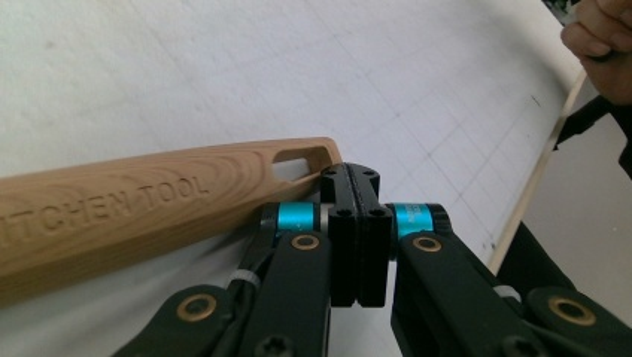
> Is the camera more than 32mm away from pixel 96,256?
Yep
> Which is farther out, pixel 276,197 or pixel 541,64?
Pixel 541,64
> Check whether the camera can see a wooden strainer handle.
Yep
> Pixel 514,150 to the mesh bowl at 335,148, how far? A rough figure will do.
Not visible
